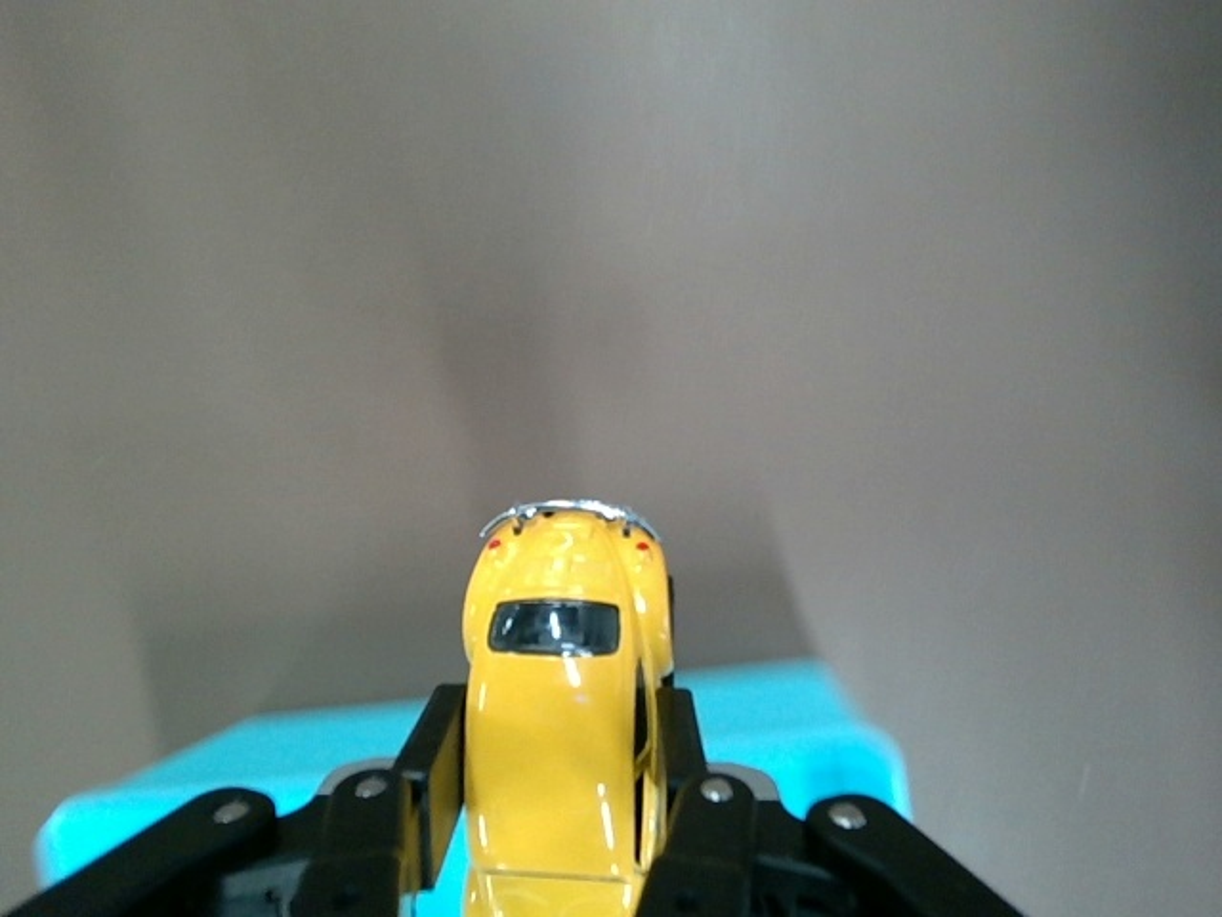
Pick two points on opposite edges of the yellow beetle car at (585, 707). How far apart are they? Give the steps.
True size: about 3.7 cm
Edge pixels: (467, 709), (656, 707)
Size in the image = sqrt((656 - 467)^2 + (709 - 707)^2) = 189 px
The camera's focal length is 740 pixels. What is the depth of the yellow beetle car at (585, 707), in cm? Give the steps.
Distance = focal length * true size / size in the image = 740 * 3.7 / 189 = 14.5 cm
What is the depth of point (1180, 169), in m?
0.303
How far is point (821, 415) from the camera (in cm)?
33.1
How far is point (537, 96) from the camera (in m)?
0.339
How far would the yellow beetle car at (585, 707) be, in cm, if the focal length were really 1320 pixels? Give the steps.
Distance = focal length * true size / size in the image = 1320 * 3.7 / 189 = 25.8 cm
